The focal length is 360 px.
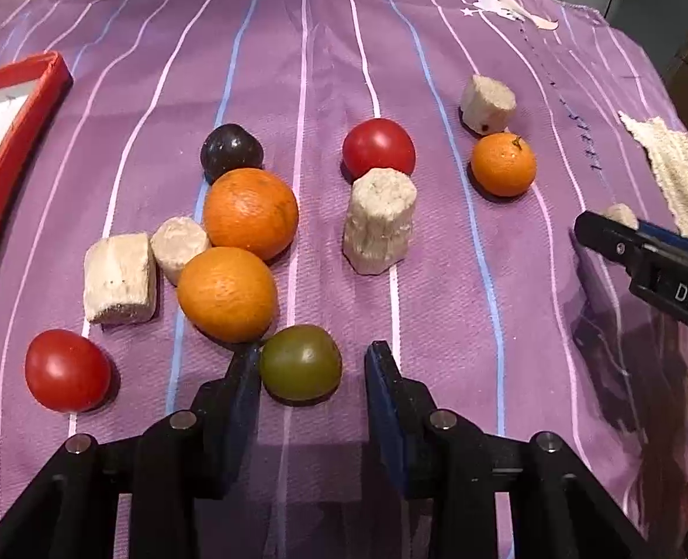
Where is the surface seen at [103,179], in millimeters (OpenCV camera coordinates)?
(-116, -48, 142)

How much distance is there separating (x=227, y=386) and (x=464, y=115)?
0.186m

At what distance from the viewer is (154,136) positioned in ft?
0.507

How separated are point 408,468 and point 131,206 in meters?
0.149

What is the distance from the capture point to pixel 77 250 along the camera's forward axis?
0.127 m

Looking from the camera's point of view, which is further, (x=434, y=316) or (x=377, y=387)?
(x=434, y=316)

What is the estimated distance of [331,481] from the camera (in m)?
0.110

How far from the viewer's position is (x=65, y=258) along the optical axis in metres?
0.125

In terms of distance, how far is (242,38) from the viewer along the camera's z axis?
0.194 m

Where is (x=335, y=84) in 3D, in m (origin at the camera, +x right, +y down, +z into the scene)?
(-0.003, -0.111, 0.184)

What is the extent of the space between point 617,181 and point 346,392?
0.240 m

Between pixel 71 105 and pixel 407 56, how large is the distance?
22.4cm

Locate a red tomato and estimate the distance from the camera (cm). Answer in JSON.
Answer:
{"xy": [67, 370], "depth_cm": 9.0}

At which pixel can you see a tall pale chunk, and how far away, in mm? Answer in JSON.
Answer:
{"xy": [380, 221], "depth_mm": 120}

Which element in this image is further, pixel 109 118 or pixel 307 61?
pixel 307 61

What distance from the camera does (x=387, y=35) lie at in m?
0.215

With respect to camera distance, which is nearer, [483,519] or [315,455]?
[483,519]

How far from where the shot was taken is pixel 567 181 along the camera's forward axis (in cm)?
18.5

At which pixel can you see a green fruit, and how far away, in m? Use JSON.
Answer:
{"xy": [301, 361], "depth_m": 0.108}

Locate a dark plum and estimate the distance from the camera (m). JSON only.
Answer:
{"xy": [232, 151], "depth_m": 0.138}

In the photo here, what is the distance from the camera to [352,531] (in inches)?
4.05
